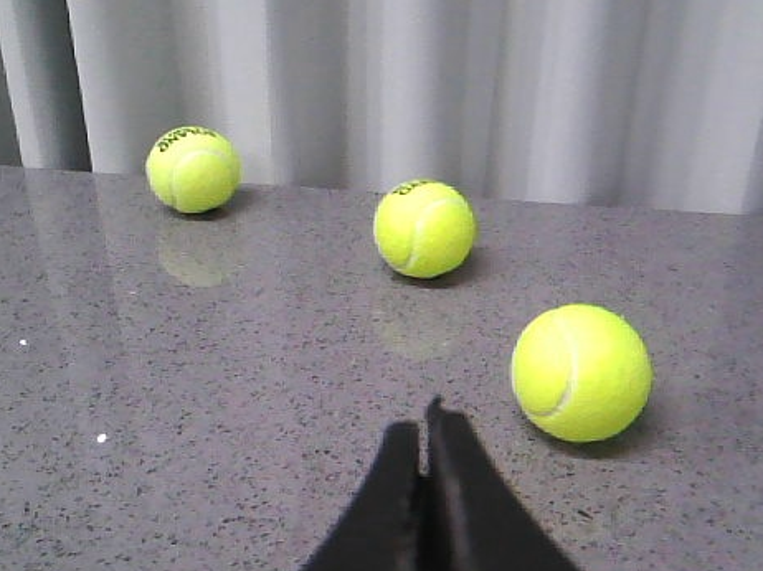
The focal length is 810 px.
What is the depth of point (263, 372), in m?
0.450
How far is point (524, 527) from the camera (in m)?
0.084
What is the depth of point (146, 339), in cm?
47.8
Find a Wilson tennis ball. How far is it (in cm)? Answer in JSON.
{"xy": [194, 165], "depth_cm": 60.3}
